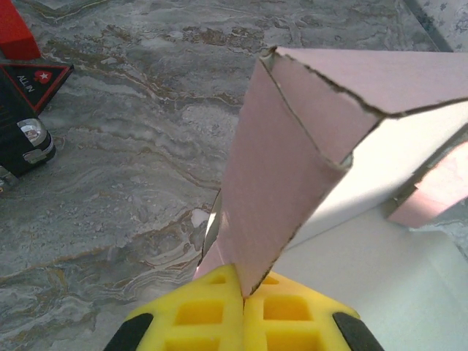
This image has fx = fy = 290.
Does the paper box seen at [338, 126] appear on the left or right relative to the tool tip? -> right
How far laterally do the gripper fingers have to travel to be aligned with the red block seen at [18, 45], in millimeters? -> 213 mm to the left
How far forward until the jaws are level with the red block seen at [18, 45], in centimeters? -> 22.7 cm
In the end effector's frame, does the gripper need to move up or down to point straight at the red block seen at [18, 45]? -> up
